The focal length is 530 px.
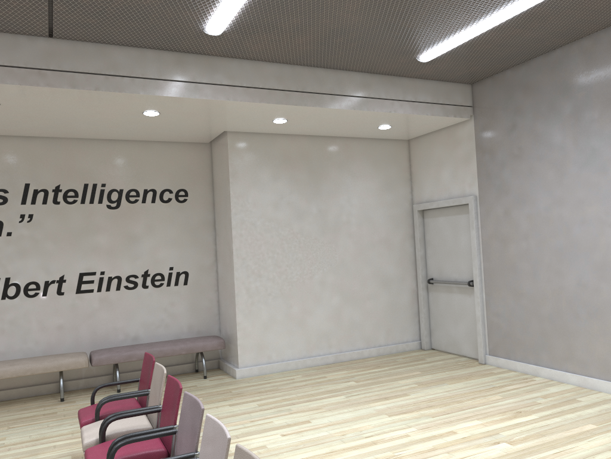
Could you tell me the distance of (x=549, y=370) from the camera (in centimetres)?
655

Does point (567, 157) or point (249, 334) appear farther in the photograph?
point (249, 334)

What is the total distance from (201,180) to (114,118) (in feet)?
6.49

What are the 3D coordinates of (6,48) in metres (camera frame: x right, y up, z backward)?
(-2.87, 1.74, -5.08)

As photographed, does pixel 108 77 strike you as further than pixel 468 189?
No

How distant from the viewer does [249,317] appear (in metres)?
7.60

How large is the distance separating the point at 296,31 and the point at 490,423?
434 centimetres

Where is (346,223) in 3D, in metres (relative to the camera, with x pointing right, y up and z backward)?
(0.66, 0.11, -8.38)

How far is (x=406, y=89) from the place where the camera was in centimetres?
711

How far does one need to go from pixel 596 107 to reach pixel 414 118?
7.51 feet

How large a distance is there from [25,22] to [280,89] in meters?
2.70

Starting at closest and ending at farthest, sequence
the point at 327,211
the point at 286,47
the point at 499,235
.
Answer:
the point at 286,47
the point at 499,235
the point at 327,211

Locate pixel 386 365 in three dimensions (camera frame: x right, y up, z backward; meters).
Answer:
(1.20, -1.98, -7.76)

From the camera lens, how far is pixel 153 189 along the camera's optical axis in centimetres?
795

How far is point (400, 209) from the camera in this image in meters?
8.84

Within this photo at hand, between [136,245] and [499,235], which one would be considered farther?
[136,245]

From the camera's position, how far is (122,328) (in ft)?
25.1

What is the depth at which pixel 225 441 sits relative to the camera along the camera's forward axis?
262 cm

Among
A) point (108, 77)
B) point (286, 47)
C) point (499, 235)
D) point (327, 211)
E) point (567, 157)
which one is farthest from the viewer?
point (327, 211)

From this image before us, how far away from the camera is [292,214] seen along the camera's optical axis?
26.2 feet

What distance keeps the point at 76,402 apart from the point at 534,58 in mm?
7181

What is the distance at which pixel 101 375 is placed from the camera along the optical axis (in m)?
7.50

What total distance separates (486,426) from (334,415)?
5.02ft
